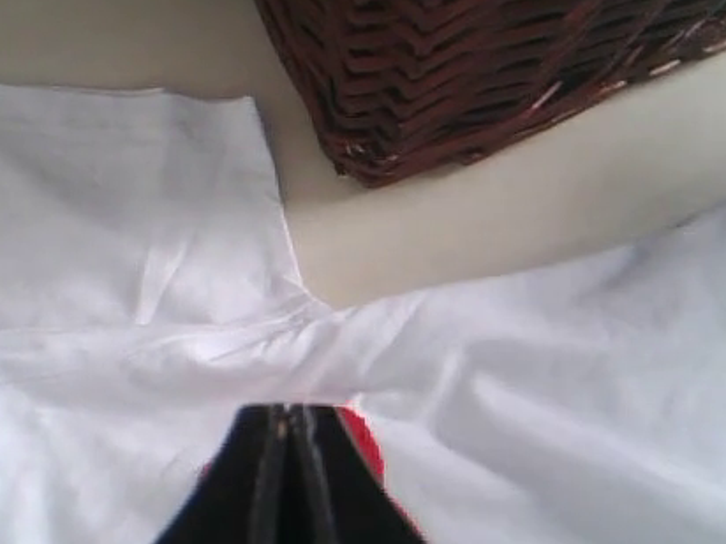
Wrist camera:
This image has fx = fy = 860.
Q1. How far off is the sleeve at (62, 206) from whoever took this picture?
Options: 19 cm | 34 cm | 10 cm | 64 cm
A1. 34 cm

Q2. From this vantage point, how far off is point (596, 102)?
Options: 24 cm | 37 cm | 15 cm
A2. 37 cm

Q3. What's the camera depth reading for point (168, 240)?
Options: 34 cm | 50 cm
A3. 34 cm

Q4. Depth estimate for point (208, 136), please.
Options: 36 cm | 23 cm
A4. 36 cm

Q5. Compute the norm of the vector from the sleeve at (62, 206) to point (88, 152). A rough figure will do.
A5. 3 cm

